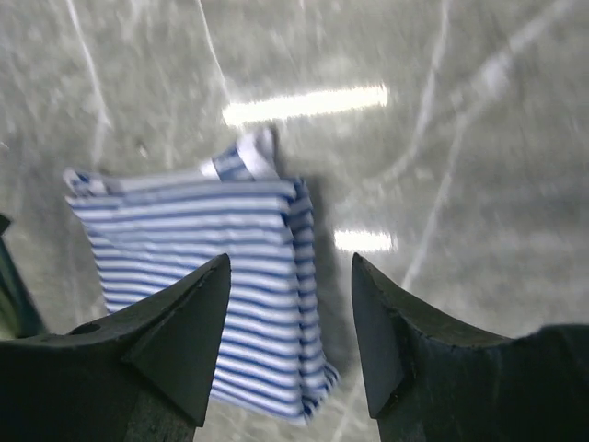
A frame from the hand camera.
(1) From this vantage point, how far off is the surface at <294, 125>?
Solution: Approximately 21.5 cm
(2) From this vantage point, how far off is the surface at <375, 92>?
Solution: Approximately 19.1 cm
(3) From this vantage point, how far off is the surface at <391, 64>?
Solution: Approximately 18.4 cm
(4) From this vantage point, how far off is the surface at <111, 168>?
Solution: Approximately 28.8 cm
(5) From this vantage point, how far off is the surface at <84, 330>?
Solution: Approximately 7.6 cm
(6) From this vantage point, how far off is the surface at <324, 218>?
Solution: Approximately 22.4 cm
